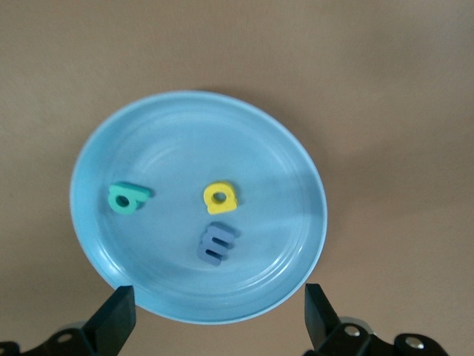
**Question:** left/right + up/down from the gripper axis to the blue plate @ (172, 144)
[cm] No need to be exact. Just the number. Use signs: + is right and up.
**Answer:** [-4, 9]

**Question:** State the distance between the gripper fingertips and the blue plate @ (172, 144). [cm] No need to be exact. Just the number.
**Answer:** 11

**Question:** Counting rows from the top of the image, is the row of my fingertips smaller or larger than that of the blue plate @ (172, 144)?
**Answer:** larger

